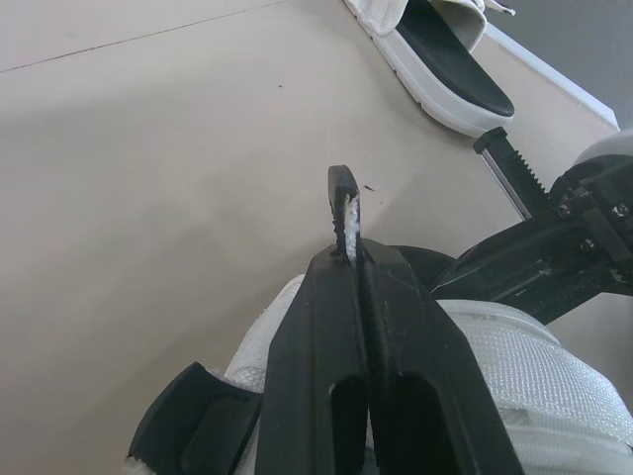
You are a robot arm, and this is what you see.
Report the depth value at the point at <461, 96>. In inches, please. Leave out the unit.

11.5

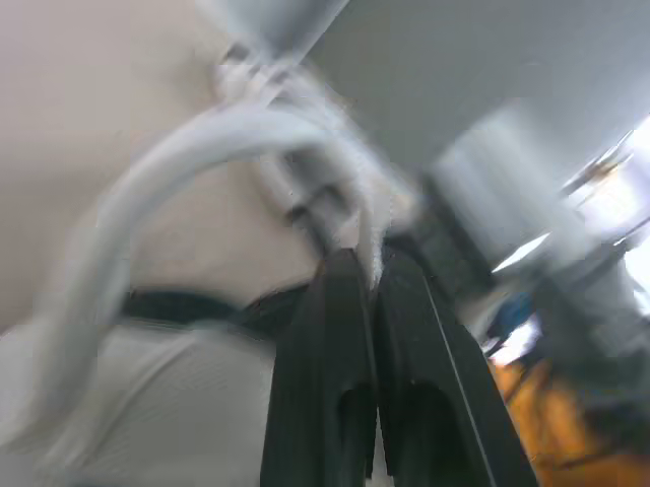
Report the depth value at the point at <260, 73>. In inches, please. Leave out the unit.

14.9

